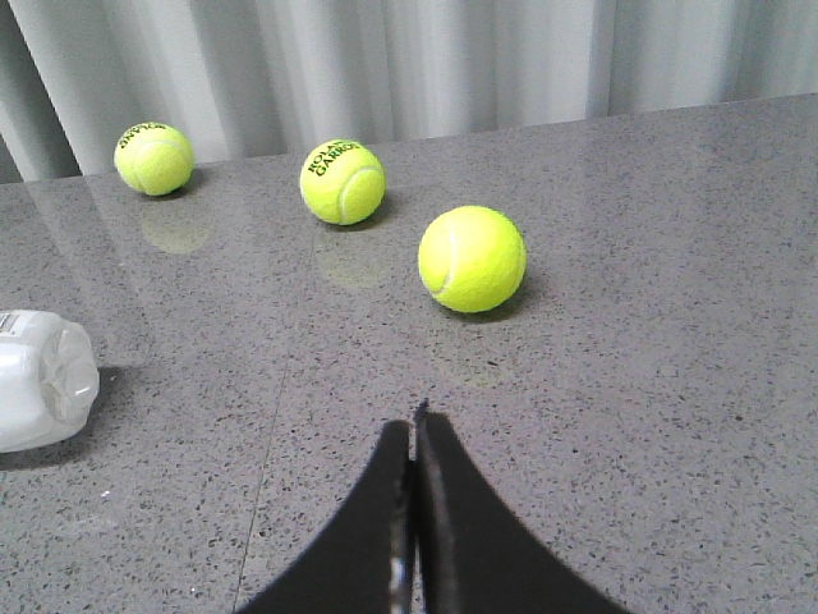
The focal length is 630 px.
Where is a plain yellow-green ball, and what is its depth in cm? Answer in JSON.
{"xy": [472, 260], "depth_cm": 36.7}
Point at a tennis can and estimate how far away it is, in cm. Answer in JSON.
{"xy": [38, 381], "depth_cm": 32.0}
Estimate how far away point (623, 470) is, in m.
0.29
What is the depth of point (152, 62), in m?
0.63
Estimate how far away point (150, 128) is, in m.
0.58
